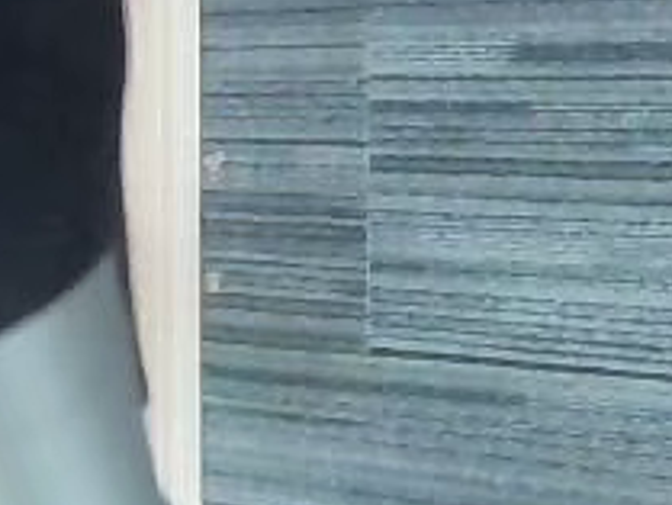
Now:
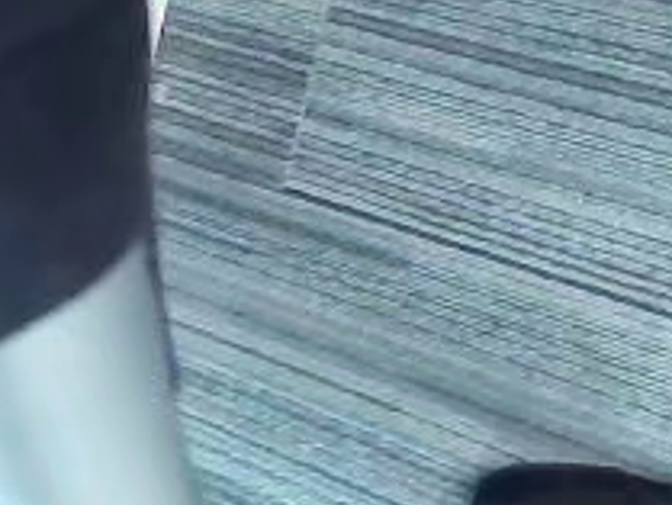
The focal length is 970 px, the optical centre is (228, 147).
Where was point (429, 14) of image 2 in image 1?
[474, 142]
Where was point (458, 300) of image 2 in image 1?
[584, 426]
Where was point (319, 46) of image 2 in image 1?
[369, 197]
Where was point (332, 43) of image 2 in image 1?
[382, 191]
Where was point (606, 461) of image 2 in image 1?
out of view
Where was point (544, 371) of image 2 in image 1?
out of view
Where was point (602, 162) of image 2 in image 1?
out of view
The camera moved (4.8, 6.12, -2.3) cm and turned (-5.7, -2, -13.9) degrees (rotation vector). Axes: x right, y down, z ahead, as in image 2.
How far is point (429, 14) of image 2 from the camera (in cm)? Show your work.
In image 1: (474, 142)
Lens distortion: small
Corrected for the turn = (474, 142) rotated by (5.7, 2, 13.9) degrees = (516, 110)
Shift in y = 110 − 14 = 96 px
Pixels from centre = 110 − 147 = -37 px
Depth = (focal length × move down − pixels from centre × move ahead) / shift = (970 × 6.12 − (-37) × (-2.3)) / 96 = (5936.4 − 85.1) / 96 = 5851.3 / 96 = 61.0 cm
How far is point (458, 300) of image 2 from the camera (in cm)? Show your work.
In image 1: (584, 426)
Lens distortion: small
Corrected for the turn = (584, 426) rotated by (5.7, 2, 13.9) degrees = (547, 407)
Shift in y = 407 − 300 = 107 px
Pixels from centre = 407 − 147 = 260 px
Depth = (focal length × move down − pixels from centre × move ahead) / shift = (970 × 6.12 − 260 × (-2.3)) / 107 = (5936.4 − (-598)) / 107 = 6534.4 / 107 = 61.1 cm
